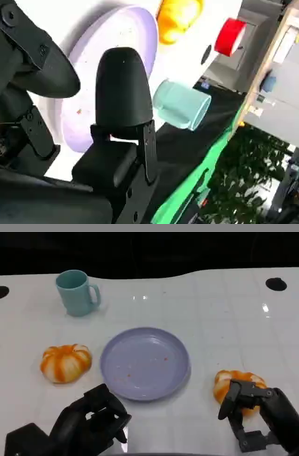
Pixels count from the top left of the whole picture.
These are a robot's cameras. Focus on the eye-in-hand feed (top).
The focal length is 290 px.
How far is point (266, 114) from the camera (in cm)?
250.4
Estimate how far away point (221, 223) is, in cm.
433.2
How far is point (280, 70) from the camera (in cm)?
225.9
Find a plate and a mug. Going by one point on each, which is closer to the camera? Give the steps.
Plate: pixel (88, 67), depth: about 33.2 cm
Mug: pixel (181, 105), depth: about 56.1 cm
Depths: 33.2 < 56.1
Closer to the camera: plate
